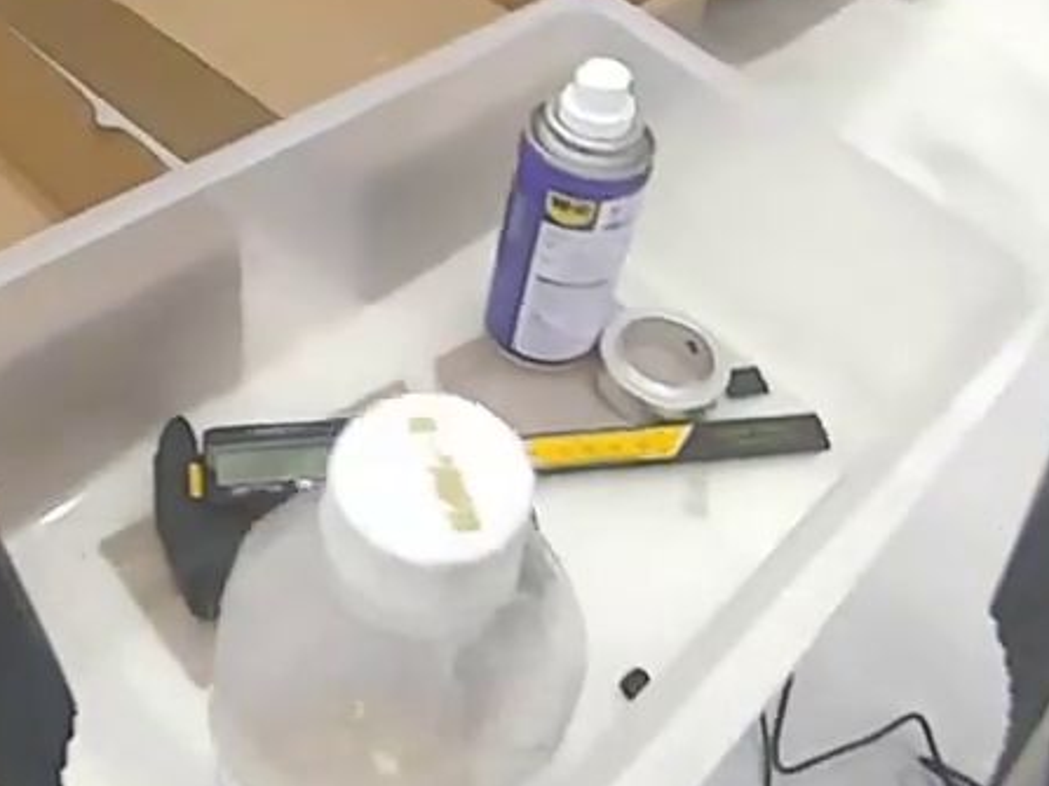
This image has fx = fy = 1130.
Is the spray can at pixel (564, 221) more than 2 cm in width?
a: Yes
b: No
a
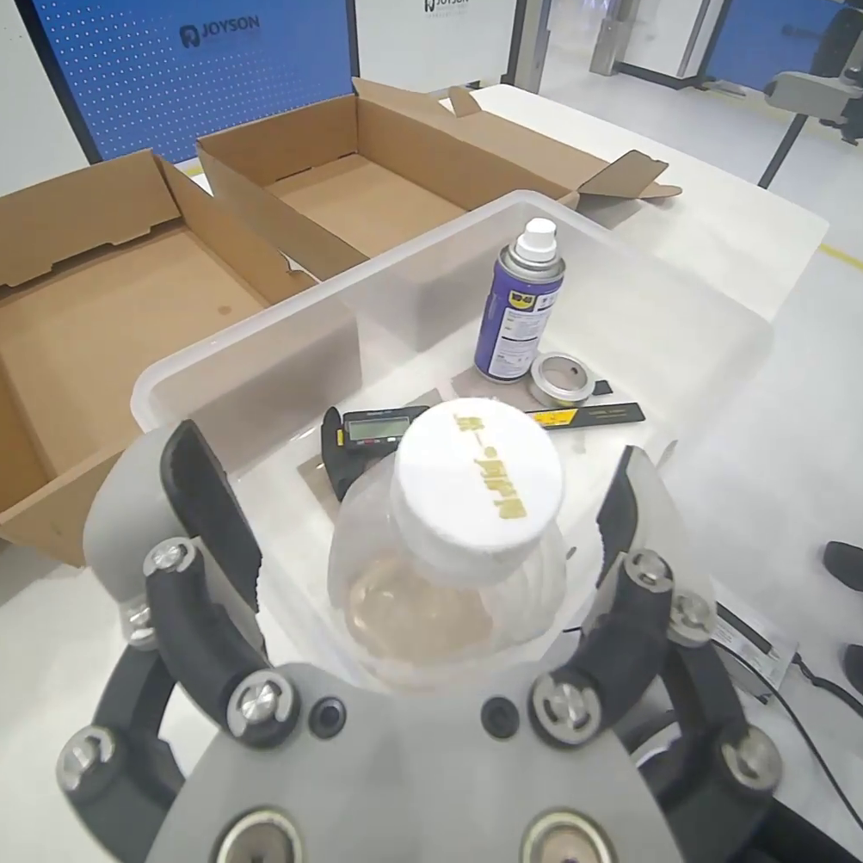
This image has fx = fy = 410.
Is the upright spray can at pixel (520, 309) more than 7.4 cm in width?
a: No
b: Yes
a
